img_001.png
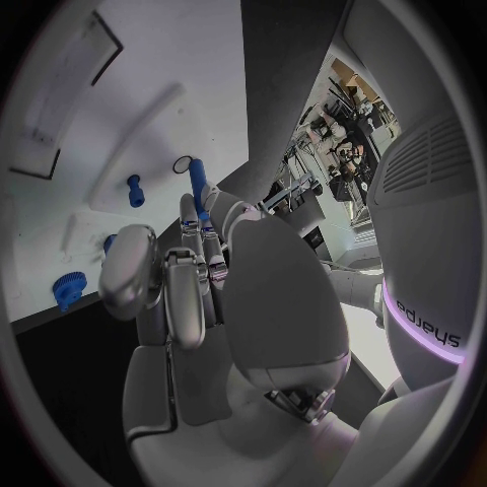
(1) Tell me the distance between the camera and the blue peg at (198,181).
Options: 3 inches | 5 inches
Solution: 5 inches
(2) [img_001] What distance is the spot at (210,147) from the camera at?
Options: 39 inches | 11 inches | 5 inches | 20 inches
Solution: 5 inches
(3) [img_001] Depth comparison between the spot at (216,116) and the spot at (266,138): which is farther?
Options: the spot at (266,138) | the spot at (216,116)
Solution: the spot at (266,138)
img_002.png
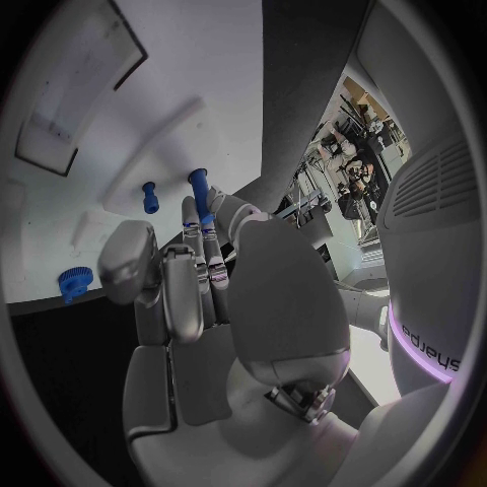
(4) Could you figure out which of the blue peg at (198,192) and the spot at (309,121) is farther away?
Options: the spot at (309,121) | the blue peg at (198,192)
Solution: the spot at (309,121)
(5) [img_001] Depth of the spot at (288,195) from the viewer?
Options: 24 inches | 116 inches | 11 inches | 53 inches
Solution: 53 inches
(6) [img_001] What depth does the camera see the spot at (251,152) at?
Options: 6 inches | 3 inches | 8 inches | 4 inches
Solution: 8 inches
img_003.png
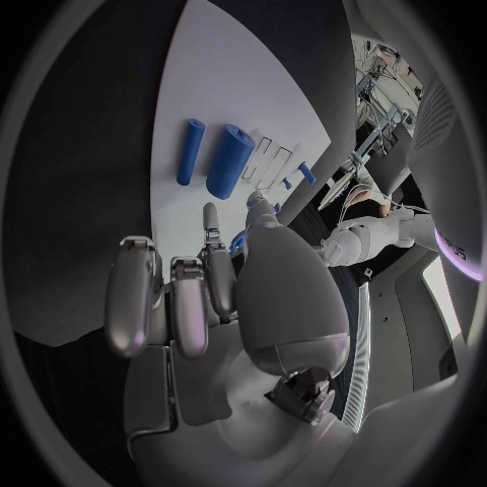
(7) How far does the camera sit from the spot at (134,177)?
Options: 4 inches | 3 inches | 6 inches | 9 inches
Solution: 4 inches
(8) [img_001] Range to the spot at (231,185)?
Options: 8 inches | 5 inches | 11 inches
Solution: 11 inches
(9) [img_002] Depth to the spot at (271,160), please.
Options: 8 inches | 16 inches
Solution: 8 inches
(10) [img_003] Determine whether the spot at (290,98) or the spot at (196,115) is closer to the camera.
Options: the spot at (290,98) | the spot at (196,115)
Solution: the spot at (196,115)
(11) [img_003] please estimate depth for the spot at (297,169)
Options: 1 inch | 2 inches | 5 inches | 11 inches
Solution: 11 inches
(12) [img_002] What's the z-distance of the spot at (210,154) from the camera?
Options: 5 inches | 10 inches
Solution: 5 inches
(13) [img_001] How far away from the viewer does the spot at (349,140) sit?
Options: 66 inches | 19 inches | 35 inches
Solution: 66 inches
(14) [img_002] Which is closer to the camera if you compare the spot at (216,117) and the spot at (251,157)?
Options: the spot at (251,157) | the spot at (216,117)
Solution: the spot at (216,117)
